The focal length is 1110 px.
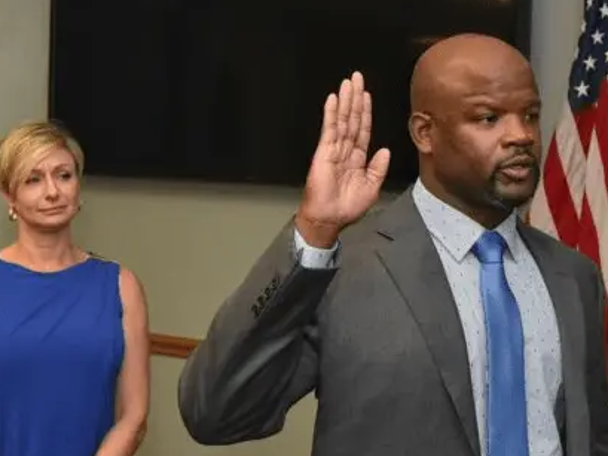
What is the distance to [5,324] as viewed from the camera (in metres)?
2.33

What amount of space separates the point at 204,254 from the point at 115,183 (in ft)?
1.41

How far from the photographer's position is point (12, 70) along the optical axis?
158 inches

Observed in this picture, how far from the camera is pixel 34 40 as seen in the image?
4014 millimetres

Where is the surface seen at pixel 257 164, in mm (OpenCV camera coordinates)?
(-150, -208, 3609)

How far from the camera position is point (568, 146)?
2763 mm

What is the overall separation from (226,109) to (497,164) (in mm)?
2208

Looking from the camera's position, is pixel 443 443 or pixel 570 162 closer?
pixel 443 443

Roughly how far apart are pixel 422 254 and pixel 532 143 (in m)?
0.22

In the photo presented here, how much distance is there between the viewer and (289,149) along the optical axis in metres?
3.55

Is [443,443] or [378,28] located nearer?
[443,443]

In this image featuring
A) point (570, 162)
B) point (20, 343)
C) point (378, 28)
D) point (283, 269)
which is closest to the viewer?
point (283, 269)

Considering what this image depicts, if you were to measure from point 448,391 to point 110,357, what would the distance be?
108 centimetres

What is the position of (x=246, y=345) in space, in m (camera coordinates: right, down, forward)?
(-0.07, 0.15, 1.40)

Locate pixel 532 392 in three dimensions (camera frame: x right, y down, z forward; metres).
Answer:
(0.32, 0.23, 1.56)

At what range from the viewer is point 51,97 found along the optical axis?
12.8 ft

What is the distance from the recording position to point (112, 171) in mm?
3843

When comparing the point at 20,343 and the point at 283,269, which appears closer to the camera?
the point at 283,269

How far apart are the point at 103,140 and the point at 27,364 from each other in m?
1.65

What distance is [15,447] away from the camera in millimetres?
2351

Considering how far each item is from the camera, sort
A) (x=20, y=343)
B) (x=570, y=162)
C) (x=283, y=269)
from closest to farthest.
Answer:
(x=283, y=269), (x=20, y=343), (x=570, y=162)

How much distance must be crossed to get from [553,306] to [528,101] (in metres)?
0.30

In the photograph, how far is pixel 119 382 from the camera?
7.88 feet
